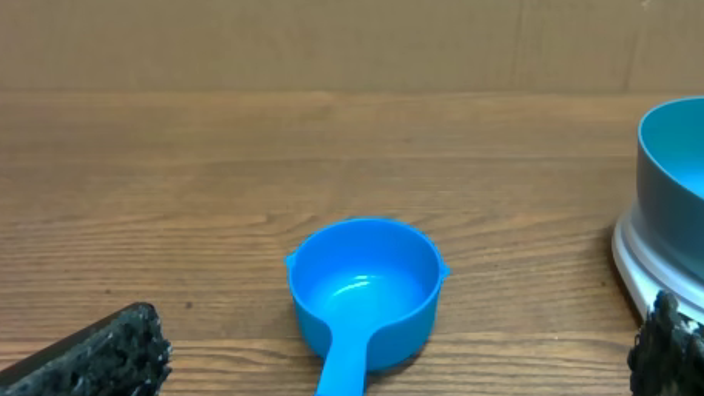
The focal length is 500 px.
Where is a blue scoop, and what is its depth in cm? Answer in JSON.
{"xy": [367, 267], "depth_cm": 32.6}
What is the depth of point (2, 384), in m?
0.063
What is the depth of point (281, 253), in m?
0.360
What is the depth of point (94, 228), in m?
0.380
